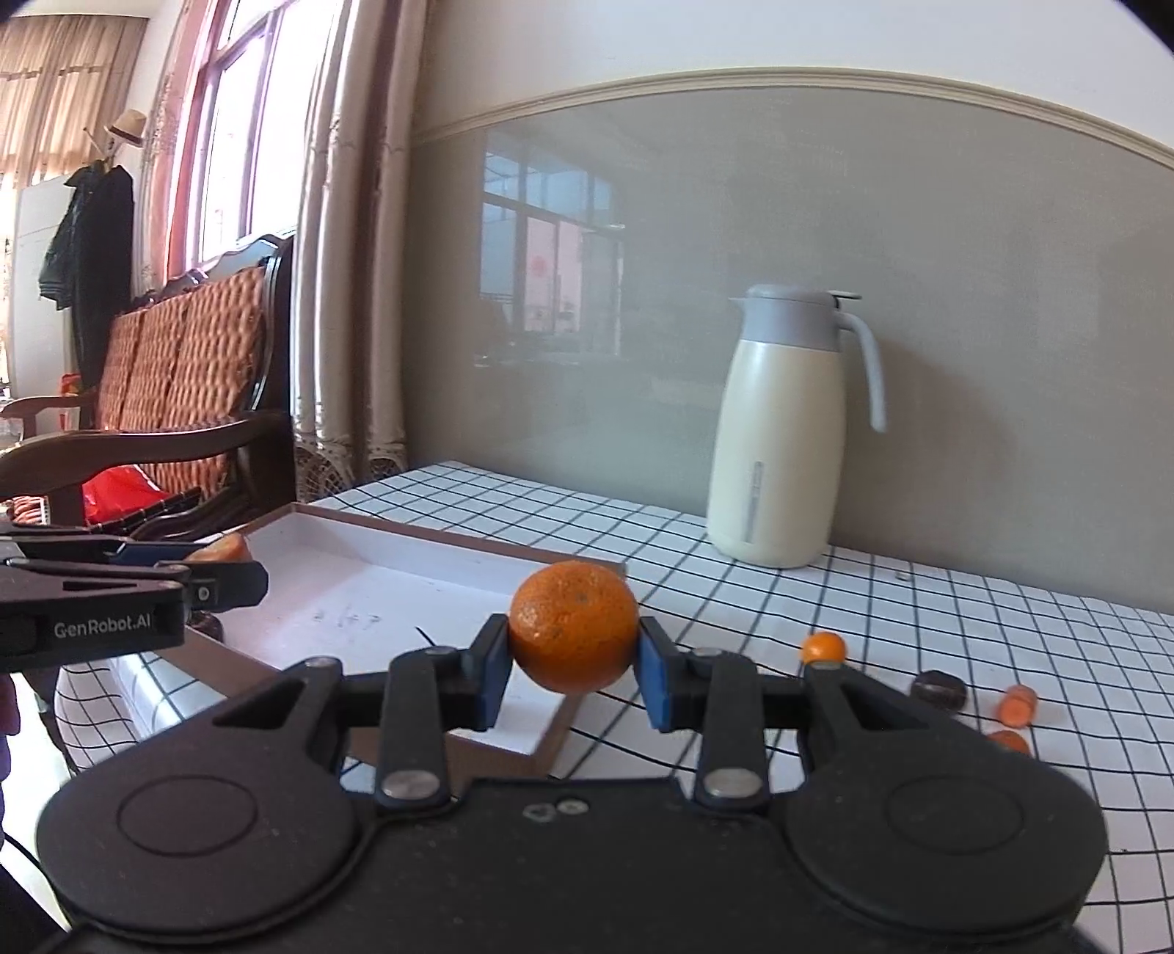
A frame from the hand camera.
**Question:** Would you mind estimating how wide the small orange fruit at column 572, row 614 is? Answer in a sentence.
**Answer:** The physical width of the small orange fruit at column 572, row 614 comes out to 3.1 centimeters.

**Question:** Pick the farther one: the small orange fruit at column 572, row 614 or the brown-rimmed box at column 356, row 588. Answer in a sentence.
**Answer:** Looking at the small orange fruit at column 572, row 614 and the brown-rimmed box at column 356, row 588, the one further back is the brown-rimmed box.

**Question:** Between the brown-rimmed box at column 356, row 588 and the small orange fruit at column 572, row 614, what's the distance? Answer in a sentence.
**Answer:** From the brown-rimmed box at column 356, row 588 to the small orange fruit at column 572, row 614 it is 36.1 centimeters.

